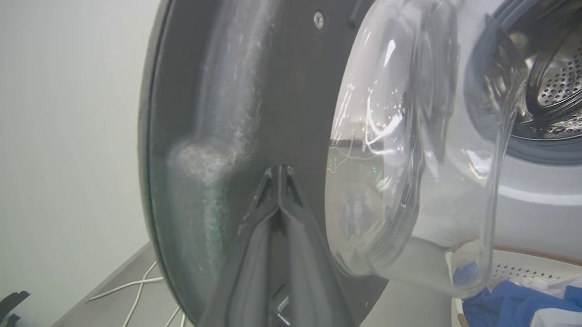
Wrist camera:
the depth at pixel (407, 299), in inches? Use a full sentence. Pixel (407, 299) lies at roughly 21.0 inches from the camera.
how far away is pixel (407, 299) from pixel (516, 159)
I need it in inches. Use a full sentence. The estimated distance from pixel (407, 299) to pixel (516, 159) is 15.6 inches.
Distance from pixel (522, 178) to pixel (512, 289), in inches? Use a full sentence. Measured point to point, pixel (512, 289) and pixel (522, 178) are 9.1 inches apart.
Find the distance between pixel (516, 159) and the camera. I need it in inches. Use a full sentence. The range from the camera to pixel (516, 159) is 16.3 inches.
